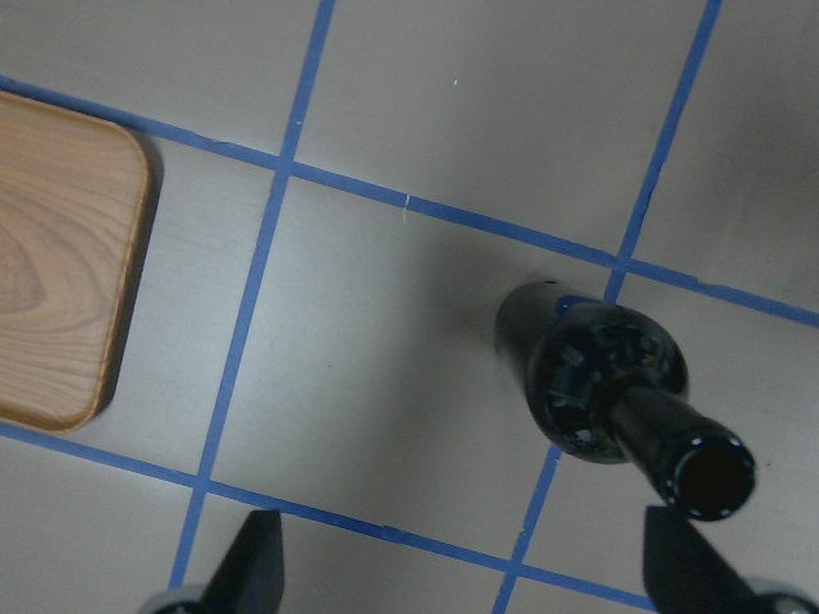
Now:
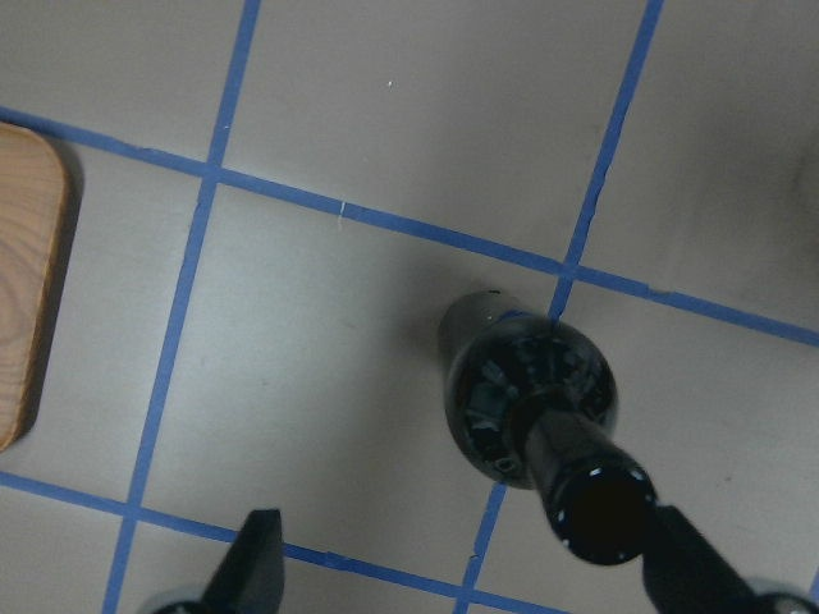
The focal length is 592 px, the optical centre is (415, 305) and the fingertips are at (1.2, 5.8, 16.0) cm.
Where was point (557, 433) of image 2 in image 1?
[650, 410]
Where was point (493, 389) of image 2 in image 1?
[574, 372]
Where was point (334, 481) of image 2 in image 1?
[392, 459]
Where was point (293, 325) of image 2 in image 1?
[357, 312]
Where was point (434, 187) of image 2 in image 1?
[494, 182]
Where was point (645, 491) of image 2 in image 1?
[742, 457]
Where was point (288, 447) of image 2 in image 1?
[349, 426]
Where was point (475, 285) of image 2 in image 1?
[531, 276]
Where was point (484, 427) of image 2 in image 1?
[566, 407]
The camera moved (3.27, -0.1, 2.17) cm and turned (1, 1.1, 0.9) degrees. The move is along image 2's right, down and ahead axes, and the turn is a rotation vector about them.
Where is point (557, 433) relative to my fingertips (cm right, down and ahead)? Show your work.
Match in image 1: (650, 410)
Lens distortion: small
With the camera's turn undone = (650, 410) rotated by (-1, -1.1, -0.9) degrees = (639, 416)
Parallax in x = 639 − 557 = 82 px
Pixels from centre = 639 − 415 = 224 px
Depth = (focal length × move right − pixels from centre × move ahead) ÷ parallax = (592 × 3.27 − 224 × 2.17) ÷ 82 = (1935.84 − 486.08) ÷ 82 = 1449.76 ÷ 82 = 17.7 cm
Right of the camera = (x − centre x) × depth ÷ focal length = (557 − 415) × 17.7 ÷ 592 = 4.2 cm
Down from the camera = (y − centre y) × depth ÷ focal length = (433 − 305) × 17.7 ÷ 592 = 3.8 cm
Offset = (right, down, depth) − fingertips = (4.2, 3.8, 17.7) − (1.2, 5.8, 16.0) = (3.0, -2.0, 1.7) cm
Between the fingers? no
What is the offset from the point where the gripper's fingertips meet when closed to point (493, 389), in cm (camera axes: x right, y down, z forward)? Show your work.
Match in image 1: (574, 372)
Lens distortion: small
With the camera's turn undone = (574, 372) rotated by (-1, -1.1, -0.9) degrees = (563, 380)
Parallax in x = 563 − 493 = 70 px
Pixels from centre = 563 − 415 = 148 px
Depth = (focal length × move right − pixels from centre × move ahead) ÷ parallax = (592 × 3.27 − 148 × 2.17) ÷ 70 = (1935.84 − 321.16) ÷ 70 = 1614.68 ÷ 70 = 23.1 cm
Right of the camera = (x − centre x) × depth ÷ focal length = (493 − 415) × 23.1 ÷ 592 = 3.0 cm
Down from the camera = (y − centre y) × depth ÷ focal length = (389 − 305) × 23.1 ÷ 592 = 3.3 cm
Offset = (right, down, depth) − fingertips = (3.0, 3.3, 23.1) − (1.2, 5.8, 16.0) = (1.8, -2.5, 7.1) cm
Between the fingers? no
